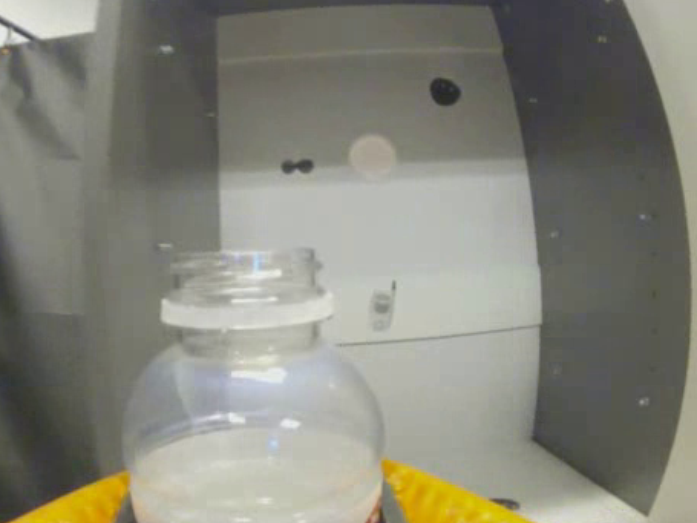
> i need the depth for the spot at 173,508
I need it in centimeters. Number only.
8.4
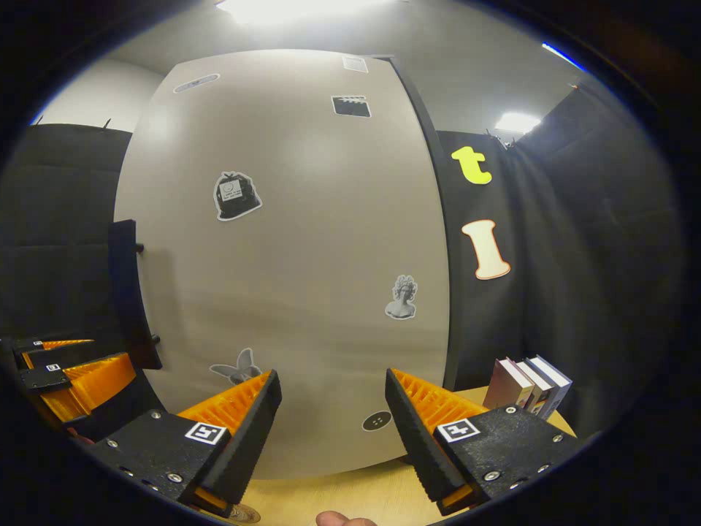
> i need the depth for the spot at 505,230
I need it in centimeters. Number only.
89.2
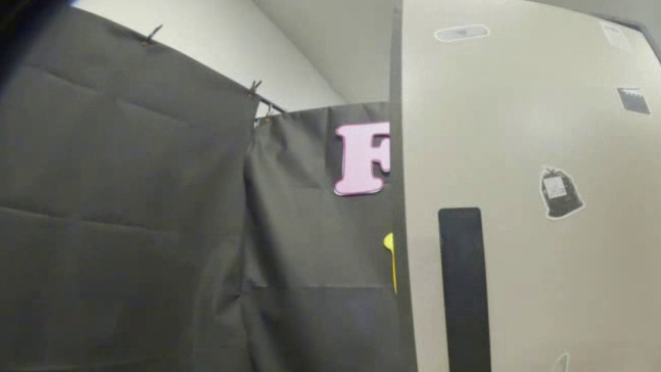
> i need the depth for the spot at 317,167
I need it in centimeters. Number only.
129.3
